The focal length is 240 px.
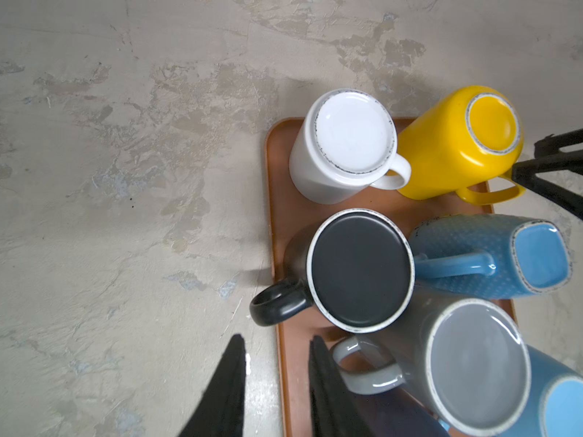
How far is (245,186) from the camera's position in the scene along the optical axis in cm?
26.7

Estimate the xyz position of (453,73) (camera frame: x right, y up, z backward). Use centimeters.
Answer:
(22.0, 18.5, -33.5)

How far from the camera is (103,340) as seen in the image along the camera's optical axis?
8.90 inches

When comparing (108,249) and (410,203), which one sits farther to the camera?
(410,203)

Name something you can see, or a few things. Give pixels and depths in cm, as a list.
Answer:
- matte black mug (362, 268): 17.5 cm

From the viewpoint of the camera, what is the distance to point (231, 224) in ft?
0.85

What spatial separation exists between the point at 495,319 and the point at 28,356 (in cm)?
37.5

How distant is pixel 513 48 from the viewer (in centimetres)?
35.9

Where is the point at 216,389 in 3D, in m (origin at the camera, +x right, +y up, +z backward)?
(-0.020, -0.043, -0.066)

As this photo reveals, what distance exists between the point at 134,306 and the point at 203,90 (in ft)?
0.74

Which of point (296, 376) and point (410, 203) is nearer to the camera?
point (296, 376)

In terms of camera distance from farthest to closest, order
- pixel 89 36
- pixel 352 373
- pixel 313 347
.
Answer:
pixel 89 36, pixel 352 373, pixel 313 347

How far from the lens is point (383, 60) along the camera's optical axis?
0.32m

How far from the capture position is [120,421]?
221 mm

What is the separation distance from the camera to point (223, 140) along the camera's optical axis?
0.27m

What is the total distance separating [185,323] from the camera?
9.43 inches

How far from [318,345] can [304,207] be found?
0.635ft

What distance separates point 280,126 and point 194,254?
0.16 meters
